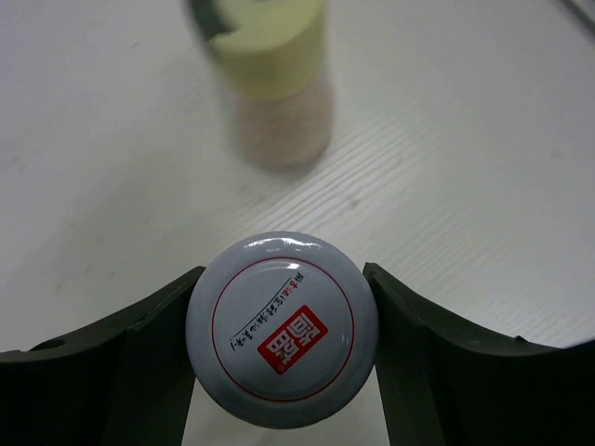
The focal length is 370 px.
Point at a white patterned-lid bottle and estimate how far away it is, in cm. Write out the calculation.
Position in the image: (281, 329)
Edges: (282, 232), (282, 427)
Size in pixels = 427 - 232 = 195 px
Real size ~ 5.5 cm
Distance from the camera = focal length * real size / size in pixels = 370 * 5.5 / 195 = 10.4 cm
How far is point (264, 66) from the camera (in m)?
0.12
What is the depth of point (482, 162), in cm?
21.6
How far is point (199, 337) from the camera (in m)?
0.10
